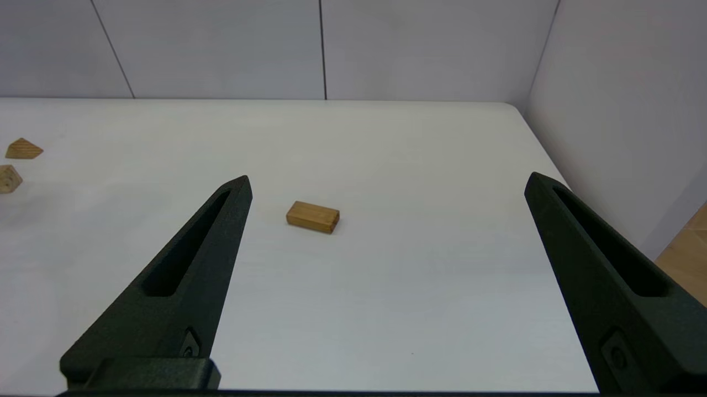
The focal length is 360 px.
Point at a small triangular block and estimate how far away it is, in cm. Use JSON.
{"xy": [23, 149], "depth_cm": 53.6}
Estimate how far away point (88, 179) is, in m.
0.485
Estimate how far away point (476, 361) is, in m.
0.285
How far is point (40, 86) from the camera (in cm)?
68.4
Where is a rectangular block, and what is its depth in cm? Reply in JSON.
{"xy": [312, 216], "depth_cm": 40.5}
